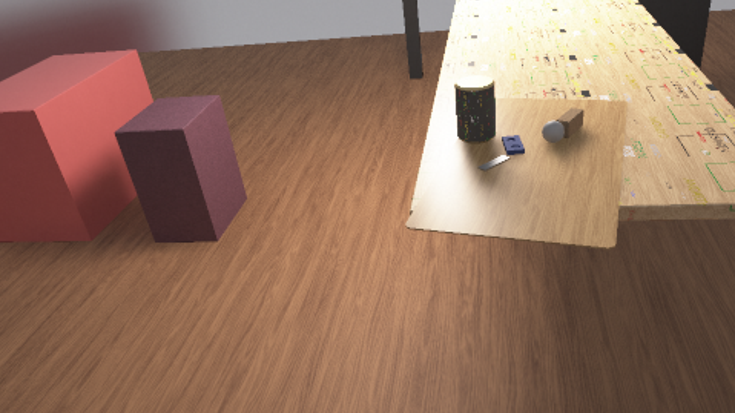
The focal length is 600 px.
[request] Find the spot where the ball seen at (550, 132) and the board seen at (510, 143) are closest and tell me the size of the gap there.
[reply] 3.9 cm.
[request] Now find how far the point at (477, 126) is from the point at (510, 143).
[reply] 6.7 cm.
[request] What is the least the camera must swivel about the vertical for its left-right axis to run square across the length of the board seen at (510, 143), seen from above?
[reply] 7°.
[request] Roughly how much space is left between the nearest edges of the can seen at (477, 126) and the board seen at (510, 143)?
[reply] 1.7 cm.
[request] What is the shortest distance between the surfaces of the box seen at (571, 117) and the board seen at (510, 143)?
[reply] 6.8 cm.
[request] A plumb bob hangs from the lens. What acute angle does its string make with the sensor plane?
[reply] 30°.
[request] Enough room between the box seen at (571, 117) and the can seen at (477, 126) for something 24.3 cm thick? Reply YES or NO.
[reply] NO.
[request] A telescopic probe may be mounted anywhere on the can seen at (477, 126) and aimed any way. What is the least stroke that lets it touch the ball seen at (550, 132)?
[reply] 8.8 cm.
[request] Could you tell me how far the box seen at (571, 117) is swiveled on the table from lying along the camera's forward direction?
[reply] 44°.
